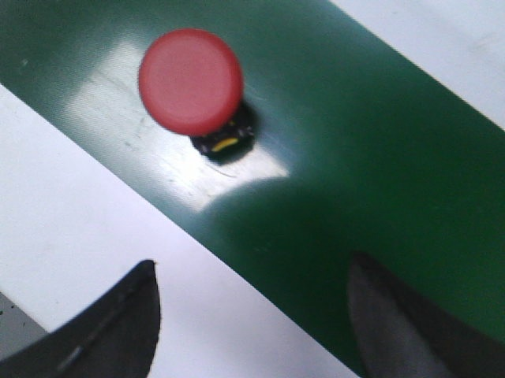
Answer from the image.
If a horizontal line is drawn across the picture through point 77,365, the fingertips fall above it.
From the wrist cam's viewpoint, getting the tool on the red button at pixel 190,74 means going up.
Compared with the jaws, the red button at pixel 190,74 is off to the left.
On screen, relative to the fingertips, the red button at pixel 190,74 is higher.
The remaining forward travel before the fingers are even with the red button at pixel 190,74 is 23 millimeters.
